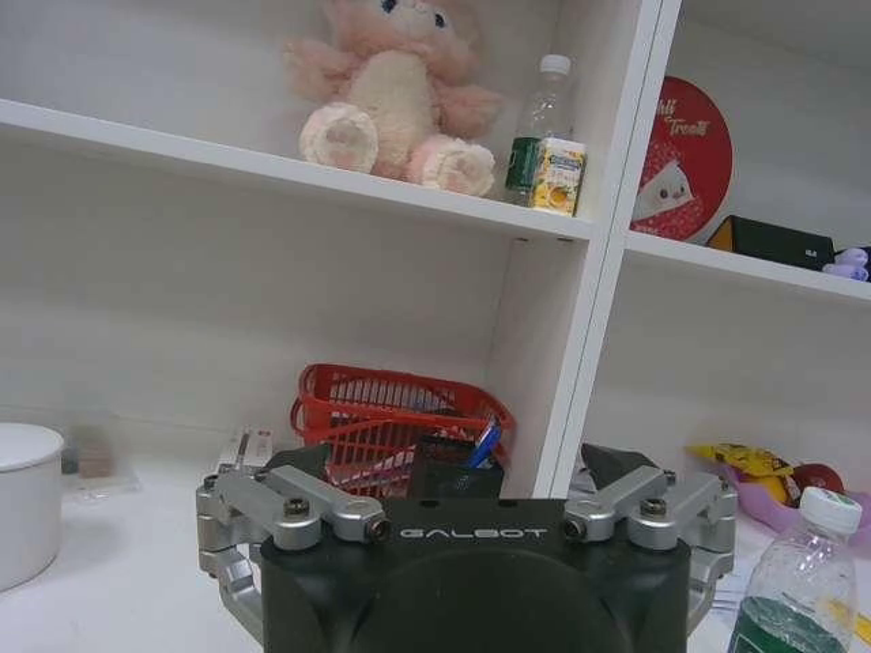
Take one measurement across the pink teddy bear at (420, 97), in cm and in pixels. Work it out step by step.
Physical size ≈ 21.8 cm
Edges: (308, 97), (501, 97)
Size in pixels = 501 - 308 = 193 px
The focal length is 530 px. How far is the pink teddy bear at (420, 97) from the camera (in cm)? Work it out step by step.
Distance = focal length × physical size / size in pixels = 530 × 21.8 / 193 = 59.9 cm
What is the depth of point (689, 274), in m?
0.73
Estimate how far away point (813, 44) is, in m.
0.73
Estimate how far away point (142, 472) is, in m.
0.57
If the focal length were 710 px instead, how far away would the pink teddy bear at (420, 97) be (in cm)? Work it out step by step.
Distance = focal length × physical size / size in pixels = 710 × 21.8 / 193 = 80.2 cm
